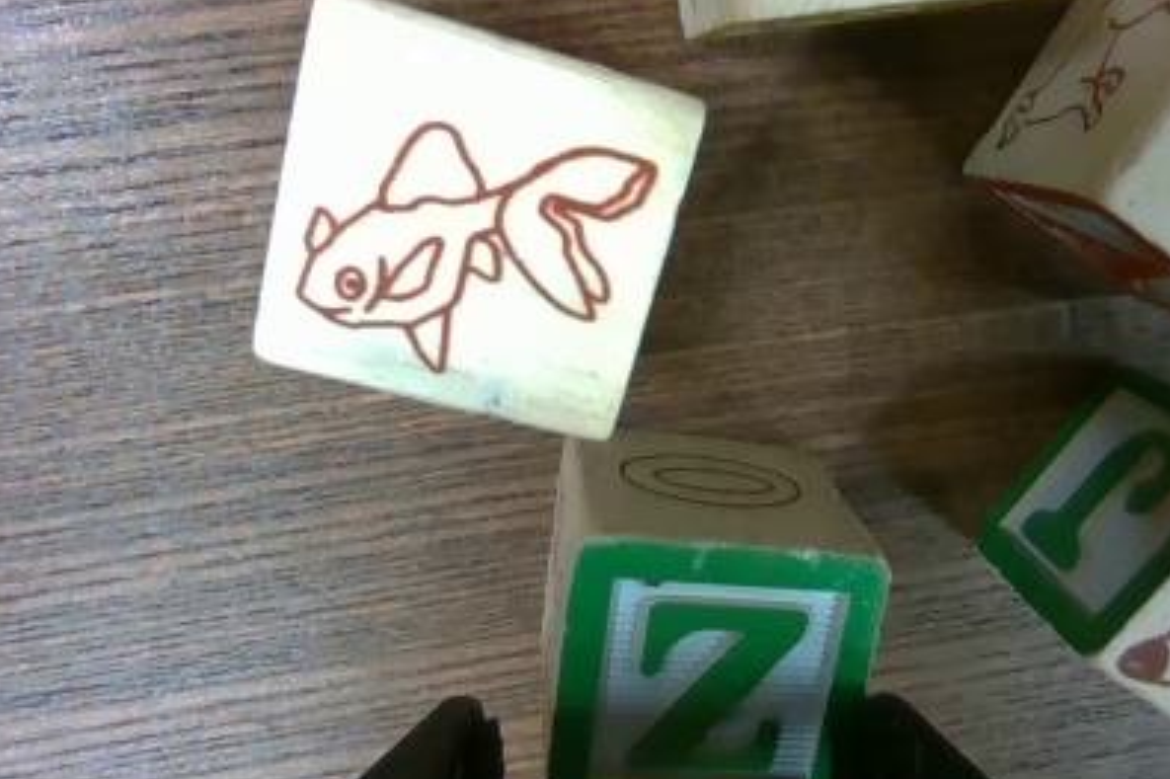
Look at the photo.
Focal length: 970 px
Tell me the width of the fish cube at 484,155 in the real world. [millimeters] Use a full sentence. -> The physical width of the fish cube at 484,155 comes out to 30 millimeters.
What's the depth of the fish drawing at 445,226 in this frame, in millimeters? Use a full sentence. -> The distance from the camera to the fish drawing at 445,226 is 75 millimeters.
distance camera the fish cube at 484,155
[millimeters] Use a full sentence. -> In this image, the depth of the fish cube at 484,155 is roughly 74 millimeters.
